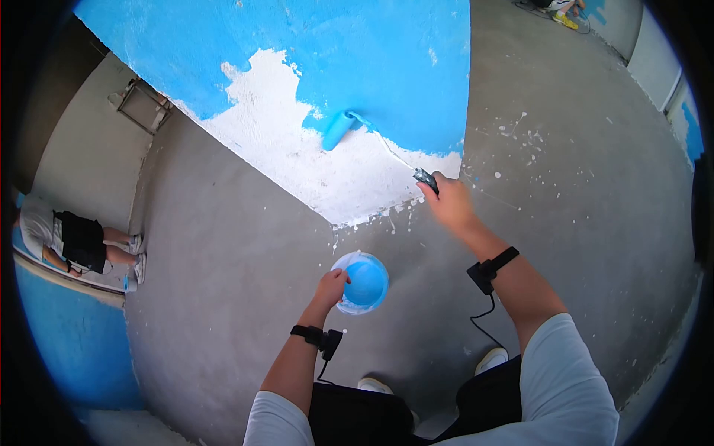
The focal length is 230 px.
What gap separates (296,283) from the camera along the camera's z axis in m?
0.833

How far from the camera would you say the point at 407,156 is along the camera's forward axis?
0.550 meters

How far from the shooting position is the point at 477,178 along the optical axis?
0.748 m

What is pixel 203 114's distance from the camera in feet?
0.944

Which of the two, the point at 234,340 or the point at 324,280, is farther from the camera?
the point at 234,340

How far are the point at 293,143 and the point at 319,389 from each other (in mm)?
614

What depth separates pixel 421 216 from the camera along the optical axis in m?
0.761

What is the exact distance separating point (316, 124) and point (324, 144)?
48 mm

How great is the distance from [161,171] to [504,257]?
98.20 inches

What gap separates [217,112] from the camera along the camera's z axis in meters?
0.297

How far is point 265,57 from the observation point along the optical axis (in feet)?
0.799

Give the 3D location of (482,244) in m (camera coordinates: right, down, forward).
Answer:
(0.224, 0.060, 0.376)

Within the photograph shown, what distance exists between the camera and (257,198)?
3.318ft

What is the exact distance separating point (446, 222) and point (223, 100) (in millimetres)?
450

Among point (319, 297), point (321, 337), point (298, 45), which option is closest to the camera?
point (298, 45)

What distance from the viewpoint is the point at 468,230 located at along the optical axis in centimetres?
40.0

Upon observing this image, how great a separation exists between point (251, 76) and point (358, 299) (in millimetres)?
642

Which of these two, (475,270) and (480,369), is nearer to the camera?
(475,270)

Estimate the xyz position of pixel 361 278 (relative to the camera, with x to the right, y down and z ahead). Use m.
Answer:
(0.005, 0.213, 0.711)

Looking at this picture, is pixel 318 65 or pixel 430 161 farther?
pixel 430 161

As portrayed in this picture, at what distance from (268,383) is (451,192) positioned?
0.488 meters

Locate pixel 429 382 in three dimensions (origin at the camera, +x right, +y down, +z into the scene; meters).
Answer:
(0.225, 0.558, 0.573)

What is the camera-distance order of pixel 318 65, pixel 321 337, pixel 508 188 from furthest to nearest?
1. pixel 508 188
2. pixel 321 337
3. pixel 318 65
